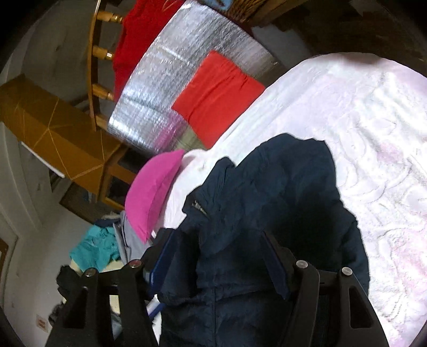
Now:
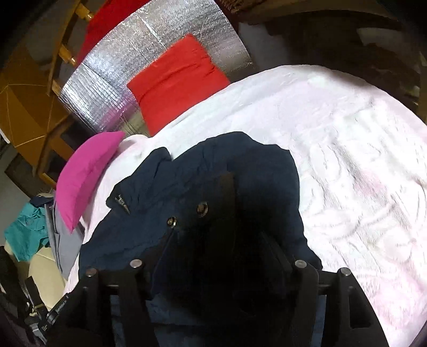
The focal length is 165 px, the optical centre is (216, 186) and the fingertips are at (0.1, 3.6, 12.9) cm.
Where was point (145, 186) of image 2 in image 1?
[218, 190]
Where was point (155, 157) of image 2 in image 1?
[221, 166]
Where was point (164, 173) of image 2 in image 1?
[232, 176]
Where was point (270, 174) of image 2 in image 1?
[312, 162]
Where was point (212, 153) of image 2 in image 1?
[267, 154]
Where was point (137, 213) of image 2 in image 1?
[213, 212]
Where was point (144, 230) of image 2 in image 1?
[223, 223]
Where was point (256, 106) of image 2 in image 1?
[292, 107]
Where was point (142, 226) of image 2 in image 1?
[221, 220]
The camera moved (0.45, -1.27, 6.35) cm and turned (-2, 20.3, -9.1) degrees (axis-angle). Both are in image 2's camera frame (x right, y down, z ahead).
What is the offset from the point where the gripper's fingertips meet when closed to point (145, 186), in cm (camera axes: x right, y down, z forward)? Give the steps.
In image 1: (218, 190)
Lens distortion: too large to triangulate
Estimated depth ~ 27.4 cm
Right of the camera ~ -12.6 cm
Down from the camera ~ -0.1 cm
Offset = (right, down, depth) - fingertips = (-12.6, -0.1, 27.4) - (0.1, 3.6, 12.9) = (-12.7, -3.7, 14.5) cm
Would the fingertips close on that exact spot? no
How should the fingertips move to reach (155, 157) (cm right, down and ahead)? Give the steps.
In image 1: (221, 166)
Lens distortion: too large to triangulate
Estimated depth ~ 29.6 cm
Right of the camera ~ -11.6 cm
Down from the camera ~ -5.7 cm
Offset = (right, down, depth) - fingertips = (-11.6, -5.7, 29.6) - (0.1, 3.6, 12.9) = (-11.7, -9.3, 16.7) cm
Would the fingertips close on that exact spot? no
